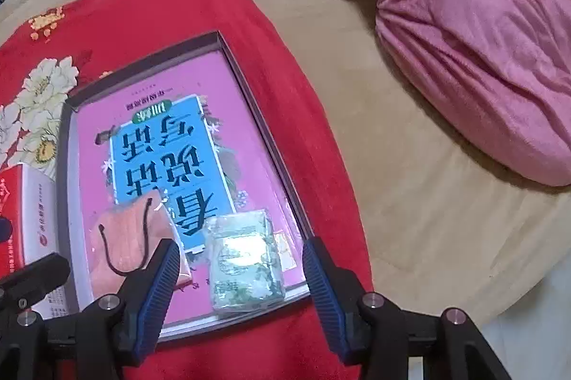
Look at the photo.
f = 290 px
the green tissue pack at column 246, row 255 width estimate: 0.054 m
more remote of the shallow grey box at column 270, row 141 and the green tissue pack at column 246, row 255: The shallow grey box
